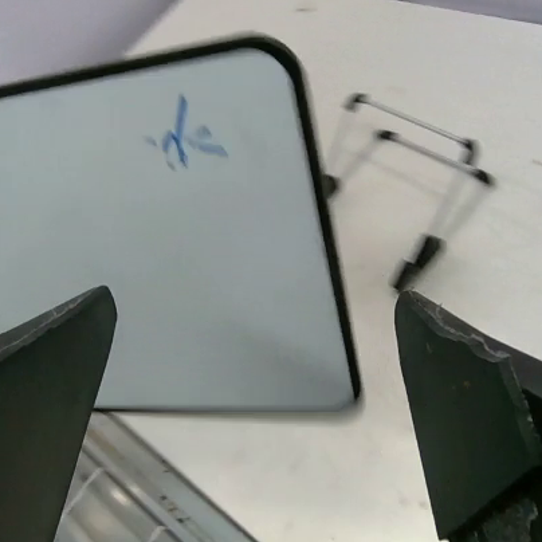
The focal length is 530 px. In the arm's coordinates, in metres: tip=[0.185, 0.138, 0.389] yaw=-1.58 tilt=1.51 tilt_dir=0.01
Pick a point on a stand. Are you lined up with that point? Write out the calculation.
Stand: pixel (428, 248)
Spot straight below the gripper: (391, 509)
Gap right in the picture ≈ 0.067 m
Gap up in the picture ≈ 0.231 m
Picture right, in the arm's axes = (cos(yaw), sin(yaw)) = (cos(-1.58), sin(-1.58)) = (-0.009, -1.000)
Picture up, in the arm's axes = (-sin(yaw), cos(yaw)) = (1.000, -0.009)
Move = gap right × picture right + gap up × picture up = 0.067 × (-0.009, -1.000) + 0.231 × (1.000, -0.009) = (0.230, -0.069) m
Target = tip + move = (0.185, 0.138) + (0.230, -0.069) = (0.415, 0.069) m
Length of the move = √(0.230² + (-0.069)²) = 0.240 m
Lined up (within 0.02 m)? 0.240 ≥ 0.02, so no
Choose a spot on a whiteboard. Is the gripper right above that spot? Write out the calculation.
Whiteboard: pixel (157, 179)
Spot straight below the gripper: (391, 509)
Gap right in the picture ≈ -0.059 m
Gap up in the picture ≈ 0.089 m
Picture right, in the arm's axes = (cos(yaw), sin(yaw)) = (cos(-1.58), sin(-1.58)) = (-0.009, -1.000)
Picture up, in the arm's axes = (-sin(yaw), cos(yaw)) = (1.000, -0.009)
Move = gap right × picture right + gap up × picture up = -0.059 × (-0.009, -1.000) + 0.089 × (1.000, -0.009) = (0.090, 0.058) m
Target = tip + move = (0.185, 0.138) + (0.090, 0.058) = (0.275, 0.196) m
Length of the move = √(0.090² + 0.058²) = 0.107 m
Lined up (within 0.02 m)? 0.107 ≥ 0.02, so no
